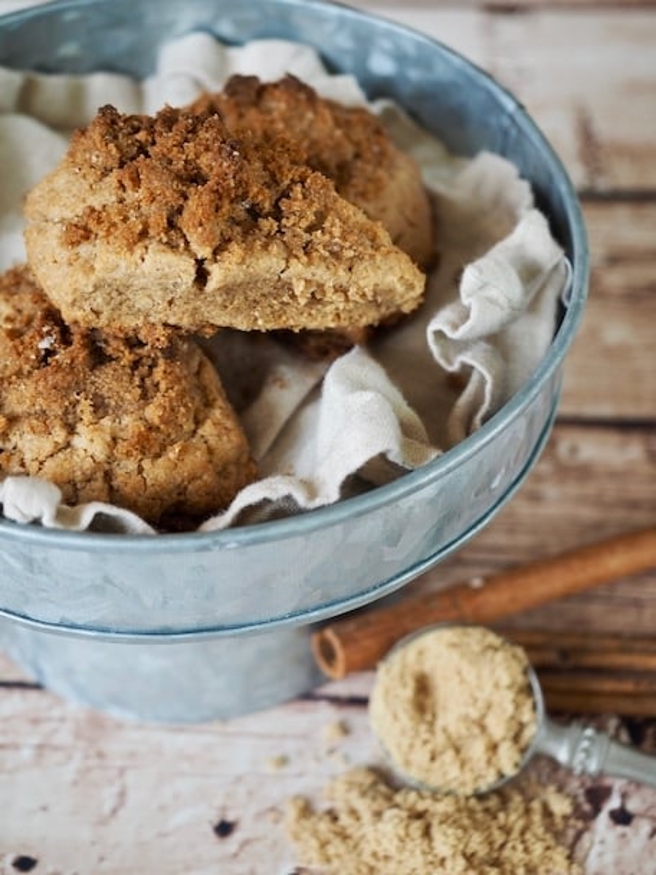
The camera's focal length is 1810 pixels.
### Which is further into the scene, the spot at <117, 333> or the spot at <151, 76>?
the spot at <151, 76>

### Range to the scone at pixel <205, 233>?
43.3 centimetres

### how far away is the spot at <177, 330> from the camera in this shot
45.9 centimetres

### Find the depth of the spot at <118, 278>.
43.5 centimetres

